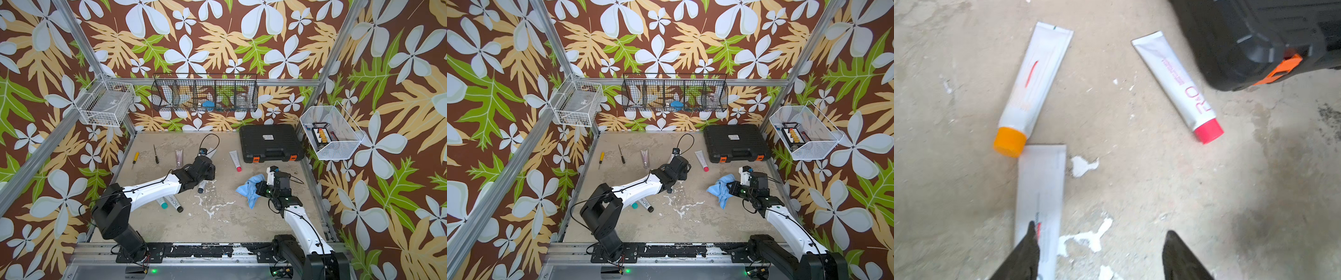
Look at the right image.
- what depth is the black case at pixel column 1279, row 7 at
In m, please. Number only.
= 0.267
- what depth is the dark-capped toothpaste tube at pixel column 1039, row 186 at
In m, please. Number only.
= 0.207
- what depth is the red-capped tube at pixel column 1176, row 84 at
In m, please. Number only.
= 0.268
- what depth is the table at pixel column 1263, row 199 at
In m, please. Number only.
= 0.275
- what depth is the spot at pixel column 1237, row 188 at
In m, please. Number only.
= 0.271
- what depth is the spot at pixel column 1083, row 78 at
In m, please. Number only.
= 0.264
